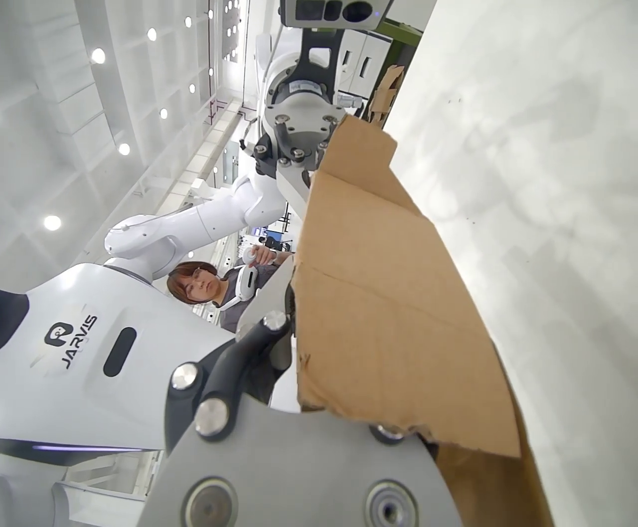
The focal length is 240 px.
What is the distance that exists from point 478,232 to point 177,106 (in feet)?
23.013

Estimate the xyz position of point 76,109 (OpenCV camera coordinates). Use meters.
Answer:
(-3.878, -2.370, 3.647)

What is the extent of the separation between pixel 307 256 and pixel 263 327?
28 millimetres

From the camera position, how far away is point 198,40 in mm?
5450

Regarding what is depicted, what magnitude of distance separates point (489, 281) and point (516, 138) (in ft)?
0.440

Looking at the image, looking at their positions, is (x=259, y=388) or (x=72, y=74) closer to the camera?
(x=259, y=388)

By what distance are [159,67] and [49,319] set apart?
650.3 centimetres

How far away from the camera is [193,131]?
599.6 cm

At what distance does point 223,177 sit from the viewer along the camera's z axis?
619.0cm

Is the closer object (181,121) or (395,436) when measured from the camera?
(395,436)

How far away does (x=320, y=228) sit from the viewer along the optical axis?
9.4cm

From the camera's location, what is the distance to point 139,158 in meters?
4.875

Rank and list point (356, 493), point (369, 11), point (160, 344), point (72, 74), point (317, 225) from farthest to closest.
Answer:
point (72, 74) → point (160, 344) → point (369, 11) → point (317, 225) → point (356, 493)

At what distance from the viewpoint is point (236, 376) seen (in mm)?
66

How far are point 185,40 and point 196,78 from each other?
0.814 meters

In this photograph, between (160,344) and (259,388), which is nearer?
(259,388)

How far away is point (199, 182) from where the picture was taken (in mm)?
5665

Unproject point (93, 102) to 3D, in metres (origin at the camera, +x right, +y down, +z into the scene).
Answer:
(-3.773, -2.621, 3.885)

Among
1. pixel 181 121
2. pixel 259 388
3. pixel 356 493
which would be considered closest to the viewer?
pixel 356 493

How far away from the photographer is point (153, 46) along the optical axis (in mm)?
4404

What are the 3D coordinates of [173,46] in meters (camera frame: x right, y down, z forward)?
(-2.920, -4.434, 4.831)

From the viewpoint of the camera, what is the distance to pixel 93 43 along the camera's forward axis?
3597 millimetres

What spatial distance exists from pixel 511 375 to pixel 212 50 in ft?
26.623
